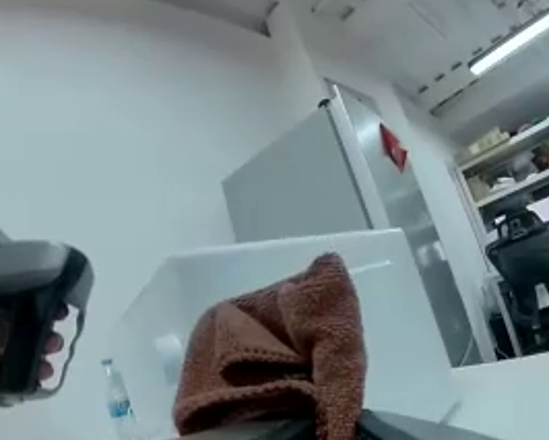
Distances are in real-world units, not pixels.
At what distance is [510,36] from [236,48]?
2173 mm

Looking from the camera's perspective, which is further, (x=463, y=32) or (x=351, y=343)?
(x=463, y=32)

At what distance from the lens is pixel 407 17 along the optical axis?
223.5cm

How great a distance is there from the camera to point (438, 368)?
321 mm

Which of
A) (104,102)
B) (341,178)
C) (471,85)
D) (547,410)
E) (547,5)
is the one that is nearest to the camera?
(547,410)

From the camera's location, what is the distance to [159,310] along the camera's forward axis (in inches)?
9.60

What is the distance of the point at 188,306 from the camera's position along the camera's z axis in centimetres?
20.3

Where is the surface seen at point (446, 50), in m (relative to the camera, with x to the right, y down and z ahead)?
(1.624, -1.752, 2.645)

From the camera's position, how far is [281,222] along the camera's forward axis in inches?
38.26

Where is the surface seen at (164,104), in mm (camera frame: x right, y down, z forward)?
(-495, -509, 1373)

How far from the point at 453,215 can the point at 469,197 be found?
1.608 ft

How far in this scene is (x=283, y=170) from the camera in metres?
0.98

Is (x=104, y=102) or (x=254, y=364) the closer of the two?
(x=254, y=364)

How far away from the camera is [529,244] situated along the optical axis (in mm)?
1525

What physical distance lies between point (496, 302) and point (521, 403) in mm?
2497

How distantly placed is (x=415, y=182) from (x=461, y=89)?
9.815 ft

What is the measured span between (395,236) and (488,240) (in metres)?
2.84

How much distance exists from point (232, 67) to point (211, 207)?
0.91m

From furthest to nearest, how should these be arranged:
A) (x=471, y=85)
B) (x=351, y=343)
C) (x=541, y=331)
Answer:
(x=471, y=85) > (x=541, y=331) > (x=351, y=343)

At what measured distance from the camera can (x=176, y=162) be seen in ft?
4.24

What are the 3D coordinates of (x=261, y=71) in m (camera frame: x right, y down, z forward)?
(-0.101, -0.889, 1.837)

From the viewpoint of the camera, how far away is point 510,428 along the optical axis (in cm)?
22.1
